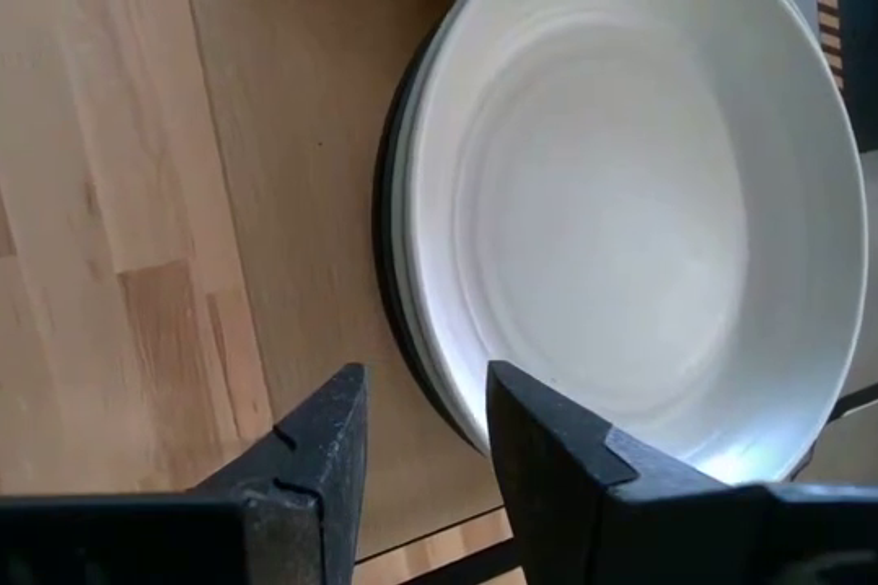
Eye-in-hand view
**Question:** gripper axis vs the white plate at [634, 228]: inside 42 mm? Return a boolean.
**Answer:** false

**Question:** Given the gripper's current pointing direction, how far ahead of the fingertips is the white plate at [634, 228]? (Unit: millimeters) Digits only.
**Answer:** 95

